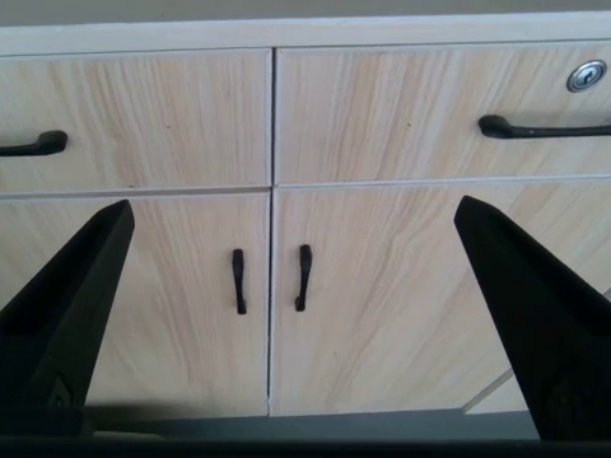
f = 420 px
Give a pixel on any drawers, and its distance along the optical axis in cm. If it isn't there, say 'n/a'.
(65, 121), 30.5 cm
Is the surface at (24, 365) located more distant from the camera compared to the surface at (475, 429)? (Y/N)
N
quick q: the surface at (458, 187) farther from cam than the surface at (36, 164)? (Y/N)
Y
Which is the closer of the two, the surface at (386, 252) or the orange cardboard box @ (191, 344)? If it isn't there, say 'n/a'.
n/a
